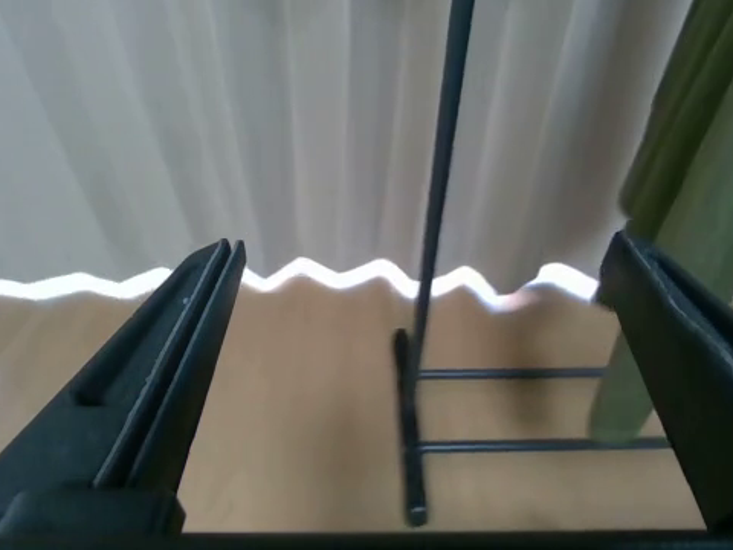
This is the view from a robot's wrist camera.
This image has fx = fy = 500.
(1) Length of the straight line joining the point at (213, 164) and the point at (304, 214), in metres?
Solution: Looks like 0.199 metres.
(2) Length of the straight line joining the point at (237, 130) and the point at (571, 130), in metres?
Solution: Looks like 0.593 metres.
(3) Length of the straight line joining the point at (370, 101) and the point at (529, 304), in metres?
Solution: Looks like 0.551 metres.
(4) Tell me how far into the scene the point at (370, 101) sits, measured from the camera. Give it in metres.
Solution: About 0.845 metres from the camera.
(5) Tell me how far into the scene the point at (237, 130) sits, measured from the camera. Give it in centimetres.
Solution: Approximately 87.5 centimetres.
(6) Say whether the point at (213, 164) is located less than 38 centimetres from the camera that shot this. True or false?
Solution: False.
